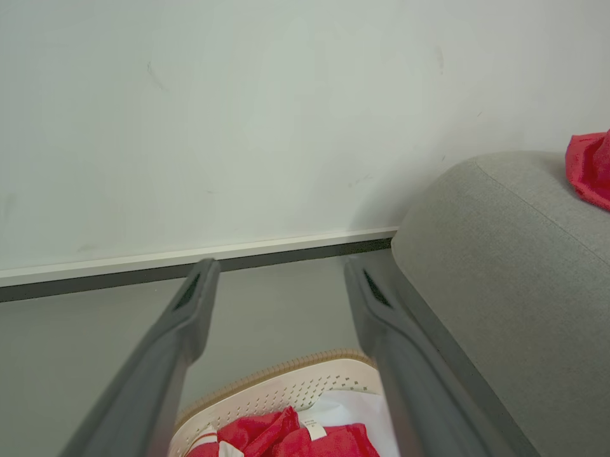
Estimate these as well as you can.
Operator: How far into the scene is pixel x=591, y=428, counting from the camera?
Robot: 35.0 cm
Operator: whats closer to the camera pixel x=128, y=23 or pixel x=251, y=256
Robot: Pixel x=128, y=23
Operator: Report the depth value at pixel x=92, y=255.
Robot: 48.7 cm
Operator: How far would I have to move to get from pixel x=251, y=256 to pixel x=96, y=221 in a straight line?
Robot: 29.4 cm
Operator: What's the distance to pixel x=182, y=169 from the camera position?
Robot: 45.8 cm
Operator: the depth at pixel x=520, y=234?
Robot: 43.1 cm
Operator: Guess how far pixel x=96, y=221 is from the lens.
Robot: 45.1 cm
